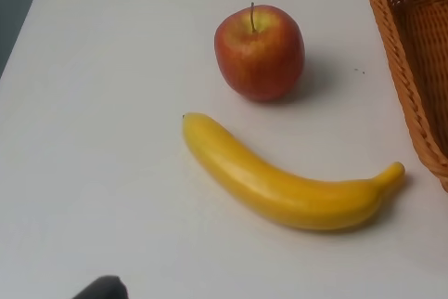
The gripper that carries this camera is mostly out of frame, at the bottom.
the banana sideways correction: left 1.2 cm
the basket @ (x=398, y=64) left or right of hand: right
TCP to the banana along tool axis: 27.9 cm
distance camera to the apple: 46.7 cm
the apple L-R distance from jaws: left 3.4 cm
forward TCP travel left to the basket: 34.2 cm
